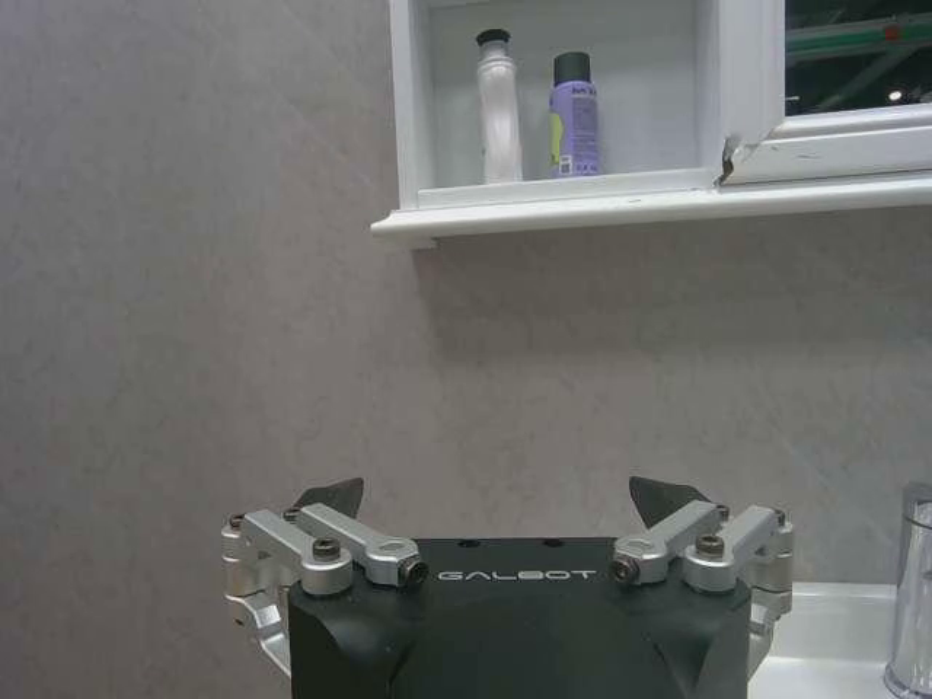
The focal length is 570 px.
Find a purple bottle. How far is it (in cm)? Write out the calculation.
Position in the image: (574, 108)
Opposite edges: (551, 115), (596, 115)
Span in pixels = 596 - 551 = 45 px
Actual span ≈ 4.0 cm
Depth = focal length × actual span / span in pixels = 570 × 4.0 / 45 = 50.7 cm
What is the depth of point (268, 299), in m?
0.633
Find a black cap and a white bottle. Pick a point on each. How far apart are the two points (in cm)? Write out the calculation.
Black cap: pixel (571, 66), depth ≈ 50.3 cm
White bottle: pixel (497, 66), depth ≈ 50.6 cm
Gap across the image ≈ 6.6 cm
Depth gap = 50.6 - 50.3 = 0.3 cm
Distance = √(gap across the image² + depth gap²) = √(6.6² + 0.3²) = 6.6 cm
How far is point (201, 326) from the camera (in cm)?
64.9
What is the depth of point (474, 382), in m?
0.604
